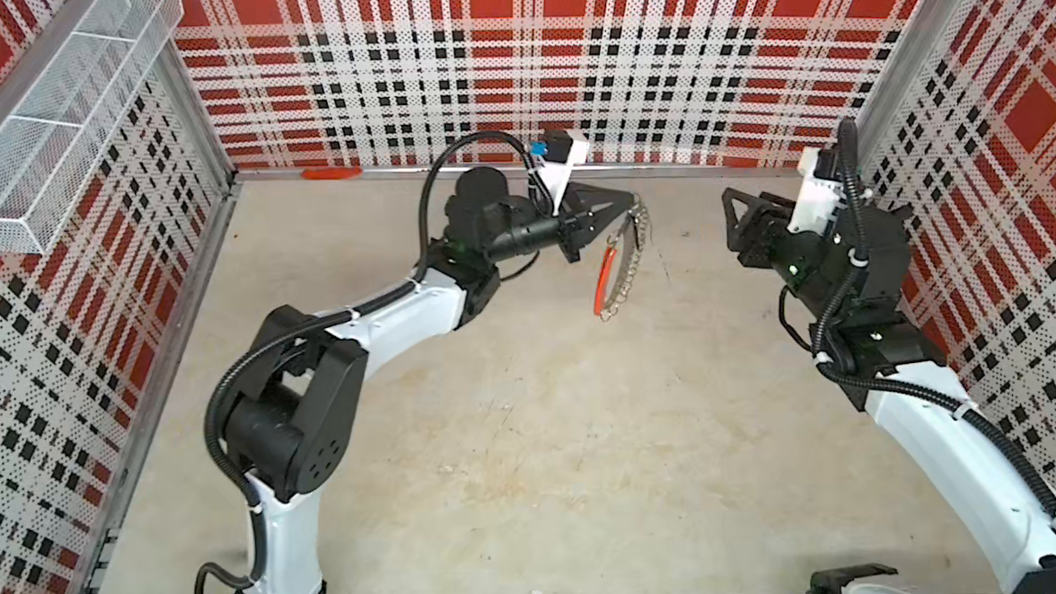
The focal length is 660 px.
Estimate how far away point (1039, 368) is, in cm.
83.1
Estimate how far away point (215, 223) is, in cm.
123.8
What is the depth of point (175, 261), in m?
1.134
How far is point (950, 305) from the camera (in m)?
0.998
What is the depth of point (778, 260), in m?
0.697
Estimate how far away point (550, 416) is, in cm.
93.6
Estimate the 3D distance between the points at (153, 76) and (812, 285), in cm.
101.7
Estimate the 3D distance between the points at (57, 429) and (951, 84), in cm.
133.6
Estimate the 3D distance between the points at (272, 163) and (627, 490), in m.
0.884
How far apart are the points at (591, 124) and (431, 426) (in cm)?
63.3
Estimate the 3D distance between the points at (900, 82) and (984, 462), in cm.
80.2
